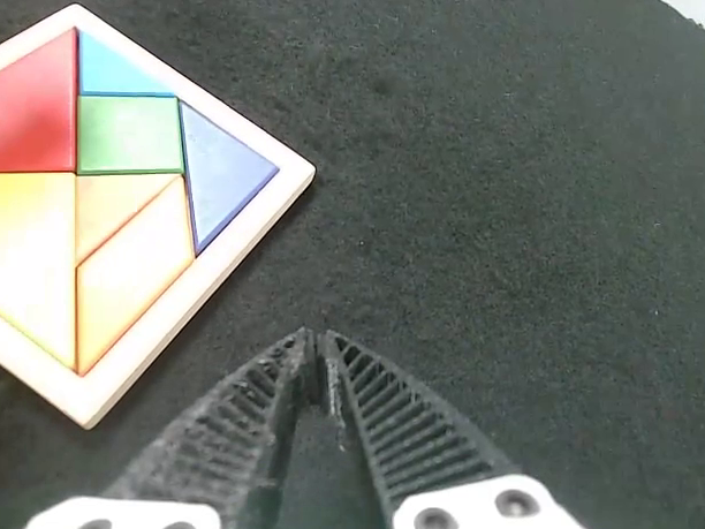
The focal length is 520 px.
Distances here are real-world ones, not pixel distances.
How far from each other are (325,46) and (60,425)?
18.8 centimetres

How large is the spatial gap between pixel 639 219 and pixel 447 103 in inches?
4.20

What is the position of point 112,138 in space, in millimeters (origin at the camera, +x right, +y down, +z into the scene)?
(-88, -46, 193)

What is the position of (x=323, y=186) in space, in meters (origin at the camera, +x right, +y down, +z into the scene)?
(-0.012, -0.032, 0.211)

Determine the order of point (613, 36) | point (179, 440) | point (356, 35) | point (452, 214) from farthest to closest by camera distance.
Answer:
point (613, 36), point (356, 35), point (452, 214), point (179, 440)

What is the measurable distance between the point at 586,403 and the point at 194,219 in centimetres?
16.3

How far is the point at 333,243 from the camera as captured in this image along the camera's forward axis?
0.662 ft

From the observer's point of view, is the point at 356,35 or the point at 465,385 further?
the point at 356,35

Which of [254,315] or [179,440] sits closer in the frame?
[179,440]

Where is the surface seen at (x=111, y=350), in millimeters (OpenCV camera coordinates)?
(-75, 27, 163)

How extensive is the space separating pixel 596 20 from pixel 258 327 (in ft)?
0.89

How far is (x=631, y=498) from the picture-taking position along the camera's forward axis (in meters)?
0.19

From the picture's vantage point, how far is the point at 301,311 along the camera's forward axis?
7.37 inches

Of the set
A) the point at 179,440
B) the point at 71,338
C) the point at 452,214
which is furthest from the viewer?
the point at 452,214

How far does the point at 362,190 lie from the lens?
0.707 feet

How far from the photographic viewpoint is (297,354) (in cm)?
11.3

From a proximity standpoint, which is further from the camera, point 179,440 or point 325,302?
point 325,302

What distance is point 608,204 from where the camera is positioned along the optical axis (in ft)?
0.81

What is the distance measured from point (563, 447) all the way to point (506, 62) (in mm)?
188

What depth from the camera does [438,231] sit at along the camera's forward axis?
21.7 cm

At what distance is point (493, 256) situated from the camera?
0.22 metres

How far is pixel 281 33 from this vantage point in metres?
0.24

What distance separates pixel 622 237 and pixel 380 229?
0.12m
